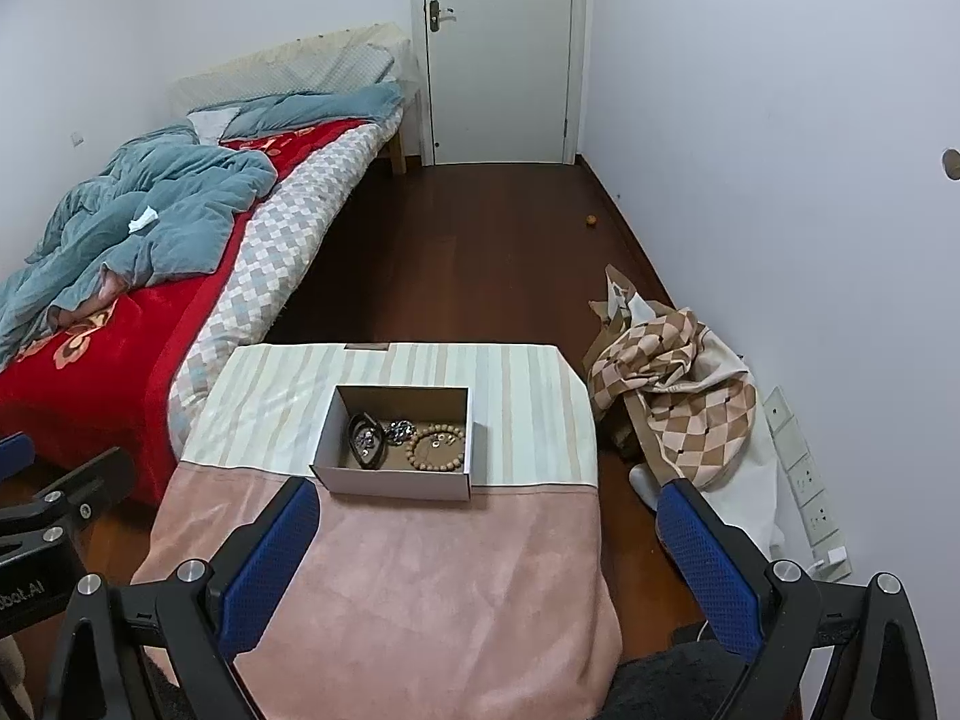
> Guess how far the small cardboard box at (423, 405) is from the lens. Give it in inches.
Approximately 20.9 in.
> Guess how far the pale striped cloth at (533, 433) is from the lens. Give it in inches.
Approximately 21.4 in.
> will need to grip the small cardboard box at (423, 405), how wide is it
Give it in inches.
Approximately 7.5 in.
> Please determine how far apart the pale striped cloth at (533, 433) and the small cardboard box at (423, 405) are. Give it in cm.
Approximately 14.7 cm.
